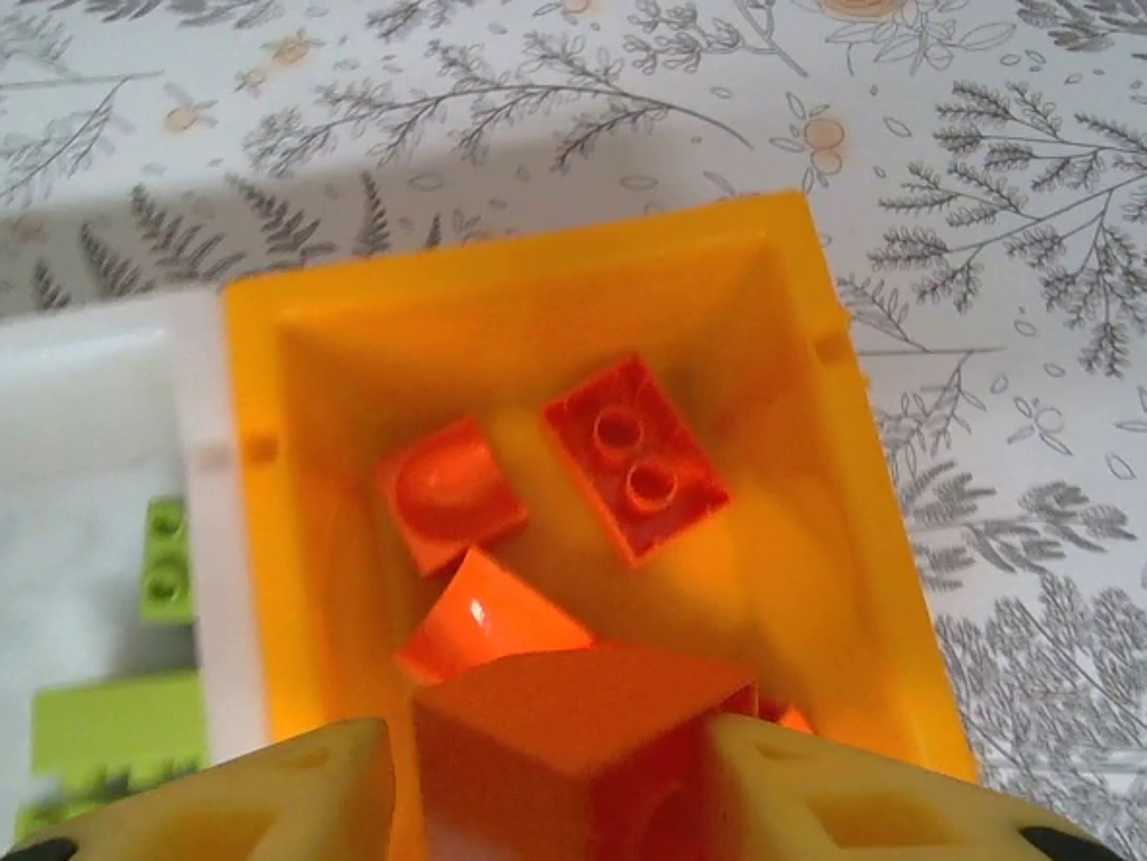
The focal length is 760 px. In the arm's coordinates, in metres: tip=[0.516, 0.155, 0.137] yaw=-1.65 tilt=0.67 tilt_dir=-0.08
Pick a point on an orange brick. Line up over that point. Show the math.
Orange brick: pixel (559, 755)
Where the gripper would land: (543, 751)
Error right in the picture ≈ 0.002 m
Error up in the picture ≈ 0.002 m
Picture right, in the arm's axes = (cos(yaw), sin(yaw)) = (cos(-1.65), sin(-1.65)) = (-0.079, -0.997)
Picture up, in the arm's axes = (-sin(yaw), cos(yaw)) = (0.997, -0.079)
Move = error right × picture right + error up × picture up = 0.002 × (-0.079, -0.997) + 0.002 × (0.997, -0.079) = (0.002, -0.002) m
Target = tip + move = (0.516, 0.155) + (0.002, -0.002) = (0.518, 0.153) m
Length of the move = √(0.002² + (-0.002)²) = 0.003 m
Lined up to begin with (within 0.02 m)? 0.003 < 0.02, so yes
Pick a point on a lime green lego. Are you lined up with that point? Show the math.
Lime green lego: pixel (165, 569)
Where the gripper would land: (543, 751)
Error right in the picture ≈ -0.093 m
Error up in the picture ≈ 0.033 m
Picture right, in the arm's axes = (cos(yaw), sin(yaw)) = (cos(-1.65), sin(-1.65)) = (-0.079, -0.997)
Picture up, in the arm's axes = (-sin(yaw), cos(yaw)) = (0.997, -0.079)
Move = error right × picture right + error up × picture up = -0.093 × (-0.079, -0.997) + 0.033 × (0.997, -0.079) = (0.040, 0.090) m
Target = tip + move = (0.516, 0.155) + (0.040, 0.090) = (0.556, 0.245) m
Length of the move = √(0.040² + 0.090²) = 0.098 m
Lined up (within 0.02 m)? 0.098 ≥ 0.02, so no
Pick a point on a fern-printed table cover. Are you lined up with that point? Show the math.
Fern-printed table cover: pixel (109, 146)
Where the gripper would land: (543, 751)
Error right in the picture ≈ -0.135 m
Error up in the picture ≈ 0.170 m
Picture right, in the arm's axes = (cos(yaw), sin(yaw)) = (cos(-1.65), sin(-1.65)) = (-0.079, -0.997)
Picture up, in the arm's axes = (-sin(yaw), cos(yaw)) = (0.997, -0.079)
Move = error right × picture right + error up × picture up = -0.135 × (-0.079, -0.997) + 0.170 × (0.997, -0.079) = (0.180, 0.121) m
Target = tip + move = (0.516, 0.155) + (0.180, 0.121) = (0.696, 0.276) m
Length of the move = √(0.180² + 0.121²) = 0.217 m
Lined up (within 0.02 m)? 0.217 ≥ 0.02, so no
